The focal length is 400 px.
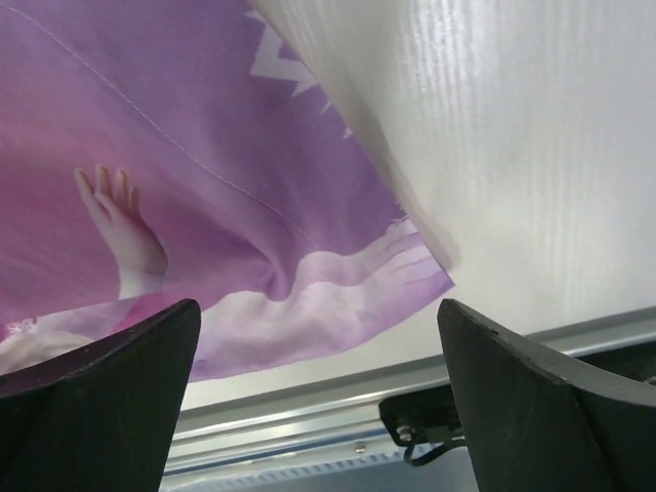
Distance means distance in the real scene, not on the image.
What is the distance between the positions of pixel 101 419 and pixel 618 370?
1.001 ft

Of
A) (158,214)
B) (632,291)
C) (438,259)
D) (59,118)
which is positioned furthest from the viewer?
(632,291)

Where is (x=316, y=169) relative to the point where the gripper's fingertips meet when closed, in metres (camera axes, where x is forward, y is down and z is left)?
(0.008, -0.051, 0.001)

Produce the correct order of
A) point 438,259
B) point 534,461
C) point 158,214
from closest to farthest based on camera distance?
point 534,461, point 158,214, point 438,259

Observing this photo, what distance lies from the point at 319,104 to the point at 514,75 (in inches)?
2.65

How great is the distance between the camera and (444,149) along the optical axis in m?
0.154

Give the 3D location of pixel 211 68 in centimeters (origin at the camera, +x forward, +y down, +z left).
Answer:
(12.9, -5.8, 3.7)

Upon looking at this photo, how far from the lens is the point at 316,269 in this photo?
192 mm

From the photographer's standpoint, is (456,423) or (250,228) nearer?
(250,228)

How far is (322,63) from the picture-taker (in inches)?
5.08

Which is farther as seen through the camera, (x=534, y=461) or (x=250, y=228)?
(x=250, y=228)

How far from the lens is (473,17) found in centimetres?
12.3

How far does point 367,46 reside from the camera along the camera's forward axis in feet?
0.415

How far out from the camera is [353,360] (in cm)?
25.6

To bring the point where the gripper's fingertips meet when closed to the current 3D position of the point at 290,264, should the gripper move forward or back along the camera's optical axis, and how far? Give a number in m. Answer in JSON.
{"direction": "forward", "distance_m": 0.040}

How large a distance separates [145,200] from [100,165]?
0.020 metres

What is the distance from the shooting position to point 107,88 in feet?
0.432

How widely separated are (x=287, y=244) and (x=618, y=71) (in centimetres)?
14.0

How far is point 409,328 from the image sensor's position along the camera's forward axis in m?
0.234

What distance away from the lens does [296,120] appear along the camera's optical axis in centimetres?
14.2

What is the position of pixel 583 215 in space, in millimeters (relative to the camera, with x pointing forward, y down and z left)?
(182, -15, -117)

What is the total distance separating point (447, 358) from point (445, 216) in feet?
0.210

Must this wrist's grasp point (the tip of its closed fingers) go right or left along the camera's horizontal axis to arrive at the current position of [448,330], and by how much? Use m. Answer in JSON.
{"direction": "right", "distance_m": 0.045}

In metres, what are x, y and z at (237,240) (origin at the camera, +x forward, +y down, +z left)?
(0.177, -0.004, 0.040)

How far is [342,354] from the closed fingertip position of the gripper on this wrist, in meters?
0.111

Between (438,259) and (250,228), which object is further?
(438,259)

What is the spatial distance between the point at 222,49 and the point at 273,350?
0.166 meters
